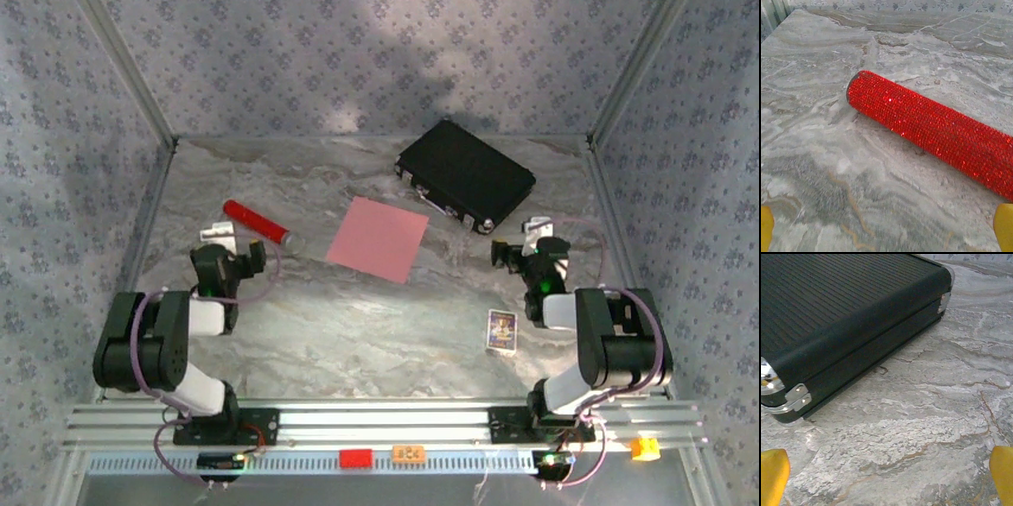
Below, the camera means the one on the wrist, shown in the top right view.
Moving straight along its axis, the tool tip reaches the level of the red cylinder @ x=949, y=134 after 7.2 cm.
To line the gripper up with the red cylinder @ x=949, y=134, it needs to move 4.8 cm right.
